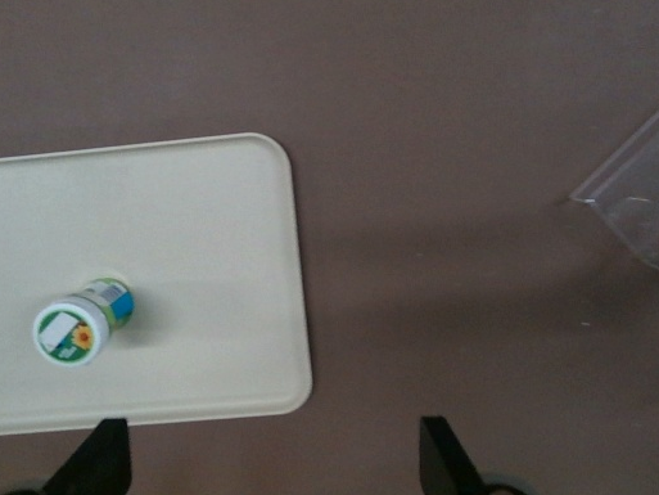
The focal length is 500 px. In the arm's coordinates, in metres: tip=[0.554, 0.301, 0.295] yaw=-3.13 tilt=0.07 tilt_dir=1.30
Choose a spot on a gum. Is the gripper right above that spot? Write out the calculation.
Gum: at (77, 323)
Where the gripper would land: (305, 243)
Gap right in the image ~ -0.179 m
Gap up in the image ~ -0.046 m
Image right, in the arm's axes = (cos(yaw), sin(yaw)) = (cos(-3.13), sin(-3.13)) = (-1.000, -0.012)
Image up, in the arm's axes = (-sin(yaw), cos(yaw)) = (0.012, -1.000)
Move = gap right * image right + gap up * image up = -0.179 * (-1.000, -0.012) + (-0.046) * (0.012, -1.000) = (0.178, 0.048) m
Target = tip + move = (0.554, 0.301) + (0.178, 0.048) = (0.732, 0.349) m
Length of the move = sqrt(0.178**2 + 0.048**2) = 0.184 m
Lined up (within 0.02 m)? 0.184 >= 0.02, so no
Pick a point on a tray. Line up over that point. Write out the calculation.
Tray: at (212, 212)
Where the gripper would land: (305, 243)
Gap right in the image ~ -0.085 m
Gap up in the image ~ 0.030 m
Image right, in the arm's axes = (cos(yaw), sin(yaw)) = (cos(-3.13), sin(-3.13)) = (-1.000, -0.012)
Image up, in the arm's axes = (-sin(yaw), cos(yaw)) = (0.012, -1.000)
Move = gap right * image right + gap up * image up = -0.085 * (-1.000, -0.012) + 0.030 * (0.012, -1.000) = (0.085, -0.029) m
Target = tip + move = (0.554, 0.301) + (0.085, -0.029) = (0.639, 0.272) m
Length of the move = sqrt(0.085**2 + (-0.029)**2) = 0.090 m
Lined up before the move (within 0.02 m)? 0.090 >= 0.02, so no
